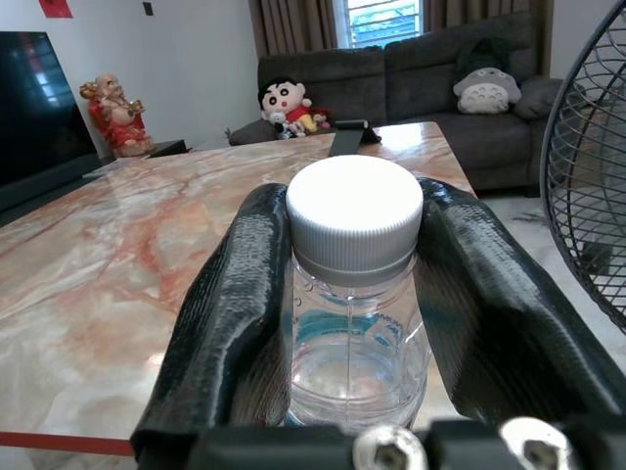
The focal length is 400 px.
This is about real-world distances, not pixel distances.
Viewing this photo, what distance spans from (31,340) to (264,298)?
0.466m

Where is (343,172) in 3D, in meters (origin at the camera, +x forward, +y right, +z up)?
(0.090, 0.007, 0.014)

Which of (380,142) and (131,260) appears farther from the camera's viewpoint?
(380,142)

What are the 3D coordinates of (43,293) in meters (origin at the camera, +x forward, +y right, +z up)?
(0.489, -0.334, -0.073)

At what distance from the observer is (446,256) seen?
68mm

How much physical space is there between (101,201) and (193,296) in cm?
88.0

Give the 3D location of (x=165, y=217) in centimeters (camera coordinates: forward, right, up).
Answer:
(65.2, -24.2, 2.6)

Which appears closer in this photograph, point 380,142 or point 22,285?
point 22,285

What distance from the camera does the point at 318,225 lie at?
76 mm

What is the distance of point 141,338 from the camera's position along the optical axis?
0.376m

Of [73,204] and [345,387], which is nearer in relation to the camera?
[345,387]

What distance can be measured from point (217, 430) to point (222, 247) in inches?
1.10

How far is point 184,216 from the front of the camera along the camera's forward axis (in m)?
0.635

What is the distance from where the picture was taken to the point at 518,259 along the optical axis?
6.0 cm

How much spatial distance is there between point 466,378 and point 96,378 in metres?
0.364

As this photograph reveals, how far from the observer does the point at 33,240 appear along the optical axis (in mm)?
683

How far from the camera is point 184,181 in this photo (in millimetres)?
838

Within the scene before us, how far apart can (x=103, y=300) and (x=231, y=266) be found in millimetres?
450

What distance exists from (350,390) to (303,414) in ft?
0.053

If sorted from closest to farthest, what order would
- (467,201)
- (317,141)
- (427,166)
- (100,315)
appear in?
(467,201) → (100,315) → (427,166) → (317,141)

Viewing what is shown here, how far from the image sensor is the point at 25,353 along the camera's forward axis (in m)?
0.395

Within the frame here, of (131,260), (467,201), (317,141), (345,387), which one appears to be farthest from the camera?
(317,141)

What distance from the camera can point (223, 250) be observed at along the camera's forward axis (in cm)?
6.7
